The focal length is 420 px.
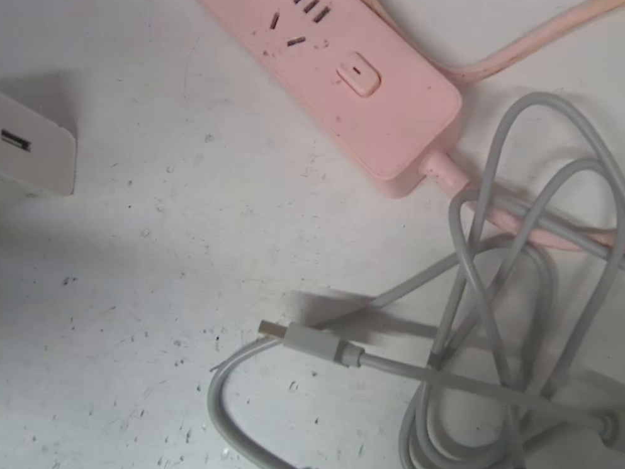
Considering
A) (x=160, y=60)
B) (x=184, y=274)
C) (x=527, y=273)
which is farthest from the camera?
(x=160, y=60)

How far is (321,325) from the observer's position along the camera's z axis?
17.3 centimetres

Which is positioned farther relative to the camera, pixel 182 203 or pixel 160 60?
pixel 160 60

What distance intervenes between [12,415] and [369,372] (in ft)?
0.507

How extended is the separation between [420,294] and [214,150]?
0.114 m

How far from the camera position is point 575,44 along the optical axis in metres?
0.166

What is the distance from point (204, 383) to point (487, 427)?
0.372 feet

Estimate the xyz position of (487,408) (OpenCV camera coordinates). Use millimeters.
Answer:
(65, 60, 145)

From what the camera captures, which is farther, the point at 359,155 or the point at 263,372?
the point at 263,372

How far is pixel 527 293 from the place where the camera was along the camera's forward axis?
14.9cm

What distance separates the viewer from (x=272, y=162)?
19.9 centimetres

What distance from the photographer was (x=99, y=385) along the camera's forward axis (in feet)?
0.657

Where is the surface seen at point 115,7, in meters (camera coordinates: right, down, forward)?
(-0.097, -0.109, 0.251)

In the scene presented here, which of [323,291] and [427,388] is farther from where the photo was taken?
[323,291]

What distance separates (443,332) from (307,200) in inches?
3.08

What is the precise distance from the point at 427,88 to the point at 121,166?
148mm

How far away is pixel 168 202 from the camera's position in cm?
21.2

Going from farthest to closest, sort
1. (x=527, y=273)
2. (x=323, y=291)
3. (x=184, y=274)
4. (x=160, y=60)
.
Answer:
(x=160, y=60) → (x=184, y=274) → (x=323, y=291) → (x=527, y=273)

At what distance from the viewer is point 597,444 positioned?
0.129m

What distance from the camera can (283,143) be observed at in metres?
0.200

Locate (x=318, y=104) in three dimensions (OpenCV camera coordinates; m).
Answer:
(0.004, -0.046, 0.166)

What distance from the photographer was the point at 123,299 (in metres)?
0.207

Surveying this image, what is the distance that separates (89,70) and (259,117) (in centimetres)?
9.7
